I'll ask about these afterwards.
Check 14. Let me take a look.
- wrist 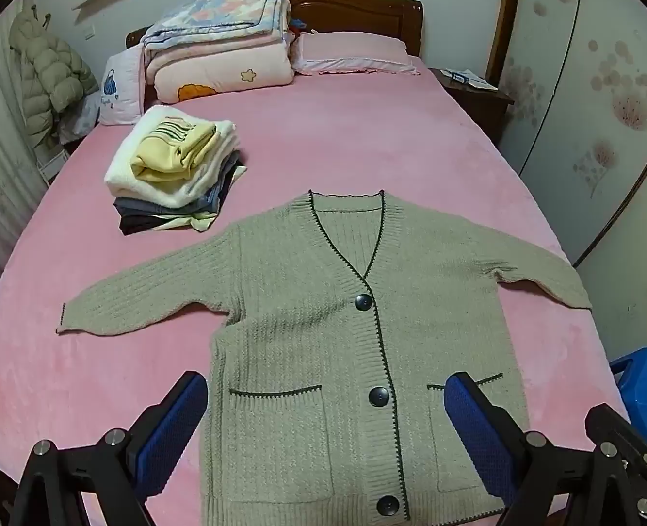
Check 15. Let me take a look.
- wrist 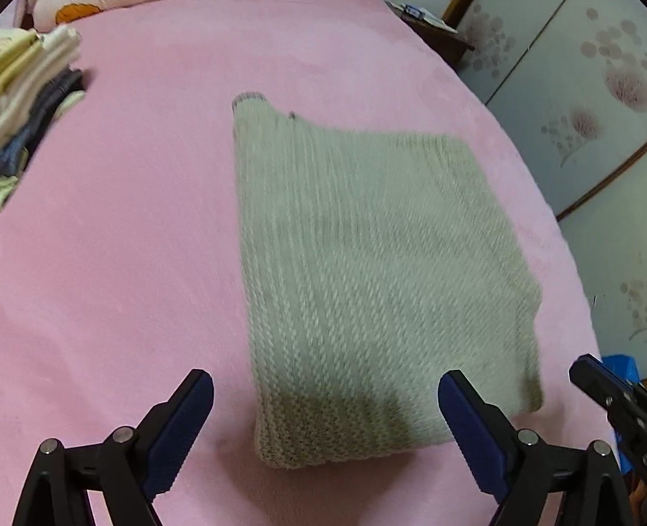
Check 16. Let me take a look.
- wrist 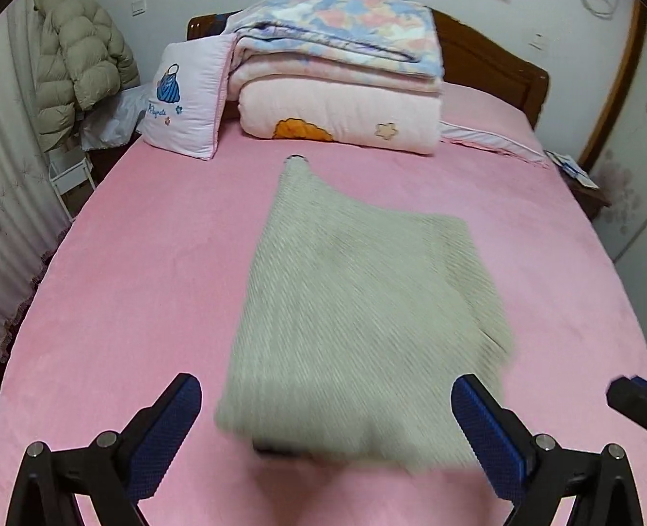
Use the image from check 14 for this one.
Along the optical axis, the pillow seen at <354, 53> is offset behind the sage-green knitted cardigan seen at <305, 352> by 30.2 inches.
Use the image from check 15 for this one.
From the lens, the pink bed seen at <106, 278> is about 7.4 inches away.
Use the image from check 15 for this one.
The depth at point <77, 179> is 9.0 inches.
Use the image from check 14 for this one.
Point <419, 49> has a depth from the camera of 56.2 inches.
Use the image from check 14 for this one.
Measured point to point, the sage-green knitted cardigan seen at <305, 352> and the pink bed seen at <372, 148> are 23.8 inches apart.
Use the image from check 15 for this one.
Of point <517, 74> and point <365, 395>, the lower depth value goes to point <365, 395>.
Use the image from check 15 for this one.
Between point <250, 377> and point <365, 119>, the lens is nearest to point <250, 377>.
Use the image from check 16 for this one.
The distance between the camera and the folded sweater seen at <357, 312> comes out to 9.6 inches.
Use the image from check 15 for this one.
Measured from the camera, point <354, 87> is 16.0 inches away.
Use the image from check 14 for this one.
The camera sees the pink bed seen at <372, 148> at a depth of 31.2 inches.
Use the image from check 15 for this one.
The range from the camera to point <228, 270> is 8.6 inches.
